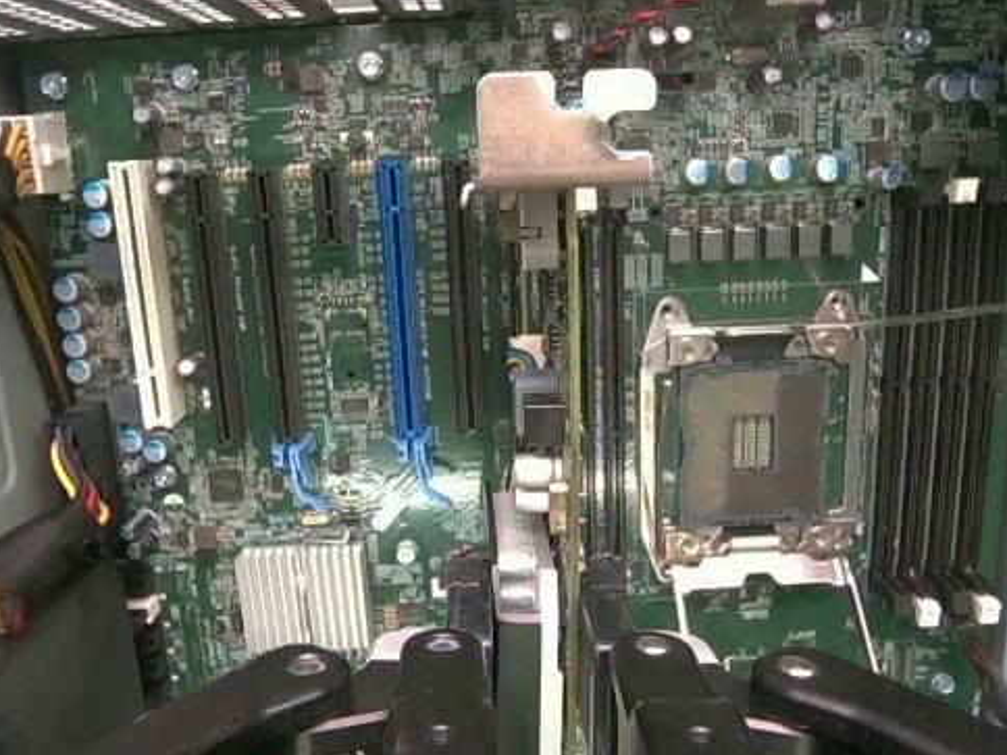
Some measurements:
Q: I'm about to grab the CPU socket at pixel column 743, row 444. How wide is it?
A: 3.0 inches
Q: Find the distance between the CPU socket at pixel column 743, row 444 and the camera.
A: 11.0 inches
